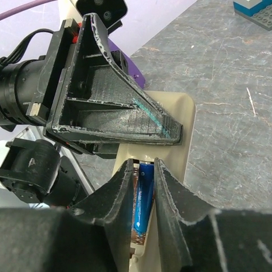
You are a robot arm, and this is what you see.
How far back from the lens is the blue battery at <144, 198>? Round it.
=> Maybe 0.15 m.
